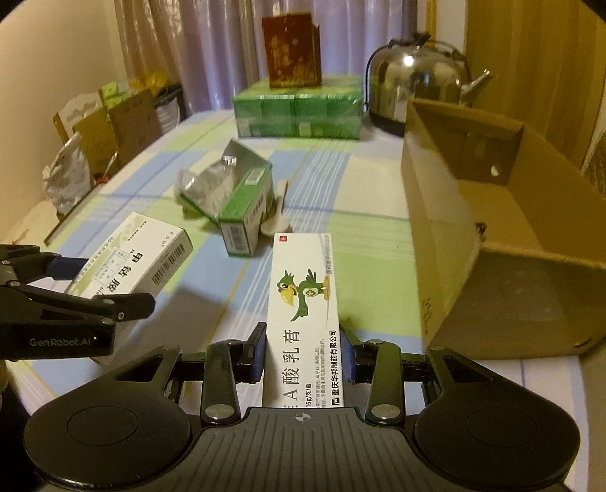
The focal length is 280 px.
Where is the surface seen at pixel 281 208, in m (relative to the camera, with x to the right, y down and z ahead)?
(-0.022, -0.068, 0.362)

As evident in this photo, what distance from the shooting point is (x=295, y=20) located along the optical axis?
389 mm

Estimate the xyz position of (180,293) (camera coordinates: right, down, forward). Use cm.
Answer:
(-12.3, 3.4, 27.6)

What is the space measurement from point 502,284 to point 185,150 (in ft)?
1.980

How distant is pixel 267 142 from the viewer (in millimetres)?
527

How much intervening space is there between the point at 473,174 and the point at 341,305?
335mm

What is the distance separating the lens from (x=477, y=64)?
0.455 metres

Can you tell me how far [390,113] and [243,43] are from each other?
1141mm

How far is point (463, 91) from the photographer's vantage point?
421mm

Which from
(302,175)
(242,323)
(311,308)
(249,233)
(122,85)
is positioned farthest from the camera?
(122,85)

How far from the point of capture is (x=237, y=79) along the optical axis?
50.26 inches

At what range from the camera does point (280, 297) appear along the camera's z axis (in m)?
0.133

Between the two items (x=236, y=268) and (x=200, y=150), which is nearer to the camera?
(x=236, y=268)

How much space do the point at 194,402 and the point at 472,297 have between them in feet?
0.663

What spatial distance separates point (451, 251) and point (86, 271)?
10.34 inches

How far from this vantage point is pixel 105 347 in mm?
104

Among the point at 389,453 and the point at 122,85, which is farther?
the point at 122,85

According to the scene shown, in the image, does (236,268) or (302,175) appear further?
(302,175)

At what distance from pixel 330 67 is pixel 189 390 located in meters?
1.537

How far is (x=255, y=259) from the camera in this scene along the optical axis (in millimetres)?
304

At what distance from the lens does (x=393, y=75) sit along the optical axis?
1.500 feet

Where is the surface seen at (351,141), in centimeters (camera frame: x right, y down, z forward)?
(10.1, -23.3, 51.1)

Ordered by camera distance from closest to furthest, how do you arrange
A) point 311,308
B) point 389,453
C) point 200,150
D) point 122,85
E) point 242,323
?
point 389,453, point 311,308, point 242,323, point 200,150, point 122,85
